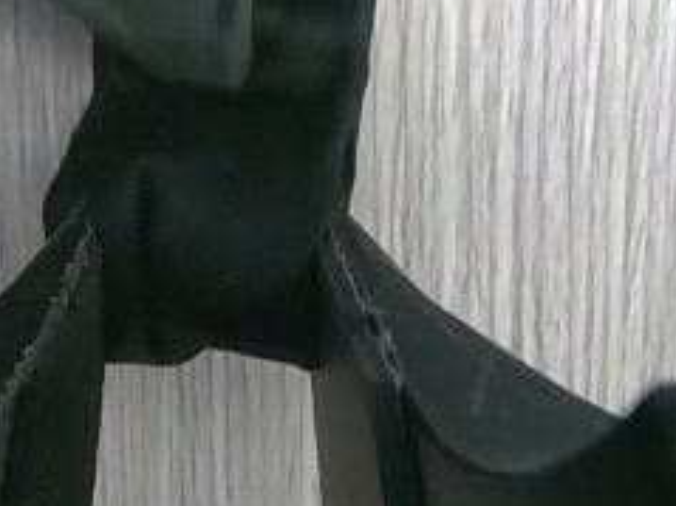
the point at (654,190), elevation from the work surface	0 inches
